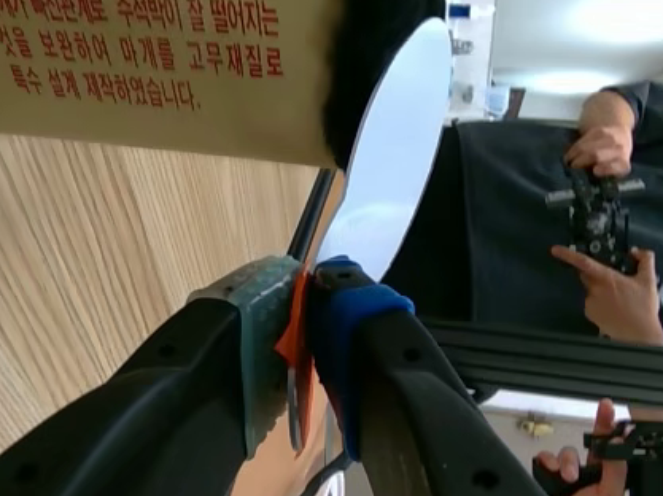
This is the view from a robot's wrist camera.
> Taking the point at <94, 477> as the reference, how far behind it is the point at <123, 21> in depth in mm? Tell me briefly.
Relative to the point at <94, 477>, the point at <123, 21> is further back by 74 mm.
> Taking the point at <166, 113> as the reference, how far behind it is the point at <35, 170> in depth in mm? Tell me briefly.
Relative to the point at <166, 113>, the point at <35, 170> is further back by 41 mm.
> Taking the point at <382, 237> as the reference, how far behind it is the point at <651, 46> in depth in mm? Tell me briefly.
Relative to the point at <382, 237>, the point at <651, 46> is further back by 2507 mm.
